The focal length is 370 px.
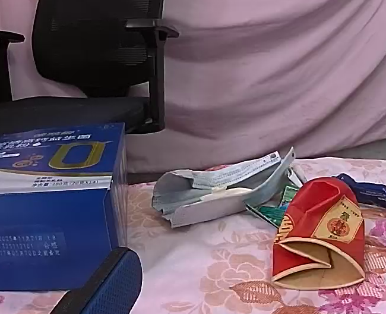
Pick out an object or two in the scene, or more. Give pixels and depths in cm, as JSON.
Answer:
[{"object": "blue wrapper", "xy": [373, 195], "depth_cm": 33.3}, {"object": "pink sheet", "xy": [290, 2], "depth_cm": 106.2}, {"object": "black office chair", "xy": [100, 43], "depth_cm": 99.5}, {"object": "flattened red carton", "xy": [319, 240], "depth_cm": 23.3}, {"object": "crumpled grey wrapper", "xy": [219, 189], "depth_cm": 36.3}, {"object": "blue box", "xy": [34, 210], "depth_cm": 21.2}]

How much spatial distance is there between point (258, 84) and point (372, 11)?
0.484 m

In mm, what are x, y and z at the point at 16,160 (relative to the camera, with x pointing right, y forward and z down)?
(-156, 292, 4)

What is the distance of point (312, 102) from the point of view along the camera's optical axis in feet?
3.777

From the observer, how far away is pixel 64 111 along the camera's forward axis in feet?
2.591

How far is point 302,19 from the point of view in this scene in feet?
3.545

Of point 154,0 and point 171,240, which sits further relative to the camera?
point 154,0

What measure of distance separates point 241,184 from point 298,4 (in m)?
0.897

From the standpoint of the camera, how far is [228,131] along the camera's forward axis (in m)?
1.192

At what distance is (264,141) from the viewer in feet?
3.890

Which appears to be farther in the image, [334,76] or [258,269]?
[334,76]

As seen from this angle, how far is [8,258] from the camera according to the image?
0.218 m

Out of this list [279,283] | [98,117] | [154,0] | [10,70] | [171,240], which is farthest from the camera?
[10,70]

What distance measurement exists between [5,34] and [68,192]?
2.983 ft

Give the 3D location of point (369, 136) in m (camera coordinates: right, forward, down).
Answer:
(0.622, 1.189, -0.073)

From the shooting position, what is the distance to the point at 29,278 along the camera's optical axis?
0.225 meters

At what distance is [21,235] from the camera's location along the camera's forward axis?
8.45 inches

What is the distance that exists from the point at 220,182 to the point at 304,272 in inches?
6.47
